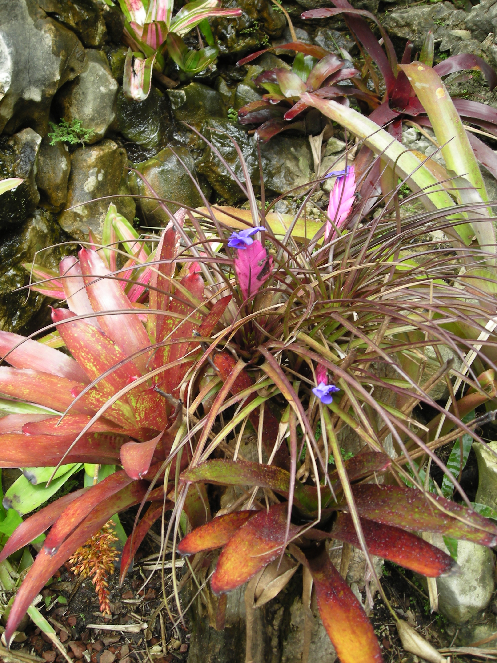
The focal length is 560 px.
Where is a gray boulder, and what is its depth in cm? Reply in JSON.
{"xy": [94, 186], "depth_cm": 115.7}
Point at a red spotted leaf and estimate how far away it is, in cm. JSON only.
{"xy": [67, 549], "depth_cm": 59.9}
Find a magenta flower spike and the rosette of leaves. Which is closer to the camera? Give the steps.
Magenta flower spike: pixel (340, 200), depth ≈ 68.9 cm
Rosette of leaves: pixel (292, 86), depth ≈ 124.0 cm
Comparison: 68.9 < 124.0
Answer: magenta flower spike
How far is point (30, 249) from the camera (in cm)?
103.4
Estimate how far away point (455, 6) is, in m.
1.43
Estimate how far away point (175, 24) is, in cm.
123.8
